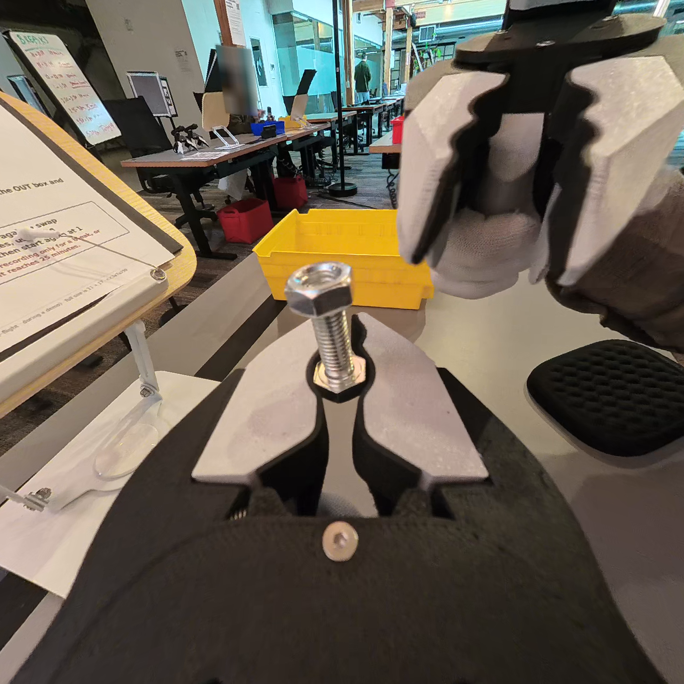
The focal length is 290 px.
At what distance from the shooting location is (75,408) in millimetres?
377

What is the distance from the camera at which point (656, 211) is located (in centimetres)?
17.5

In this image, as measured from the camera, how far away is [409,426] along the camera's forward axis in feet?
0.24

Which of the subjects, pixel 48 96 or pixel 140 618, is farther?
pixel 48 96

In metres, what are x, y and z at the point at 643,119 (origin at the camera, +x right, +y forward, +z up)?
(0.070, 0.067, 0.052)

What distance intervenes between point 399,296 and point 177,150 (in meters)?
2.52

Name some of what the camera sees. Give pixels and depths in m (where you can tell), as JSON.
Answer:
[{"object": "tilted instruction board", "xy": [74, 229], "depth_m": 0.248}, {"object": "silver nut", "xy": [318, 286], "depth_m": 0.069}, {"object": "silver bolt", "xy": [335, 344], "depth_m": 0.083}, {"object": "yellow bin", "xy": [344, 259]}]

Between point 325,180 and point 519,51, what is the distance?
14.514 ft

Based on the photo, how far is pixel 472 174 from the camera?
13.0 cm

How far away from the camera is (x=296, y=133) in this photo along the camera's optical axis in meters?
2.90

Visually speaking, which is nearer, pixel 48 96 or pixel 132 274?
pixel 132 274

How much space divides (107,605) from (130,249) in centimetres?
30.4

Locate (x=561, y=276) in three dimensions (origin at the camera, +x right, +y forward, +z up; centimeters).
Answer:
(4.5, 5.8, 1.3)

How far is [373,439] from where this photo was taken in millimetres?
71

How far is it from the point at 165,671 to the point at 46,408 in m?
1.86

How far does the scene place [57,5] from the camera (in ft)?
15.97

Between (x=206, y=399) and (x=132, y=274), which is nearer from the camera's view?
(x=206, y=399)

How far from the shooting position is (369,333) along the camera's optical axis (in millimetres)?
111
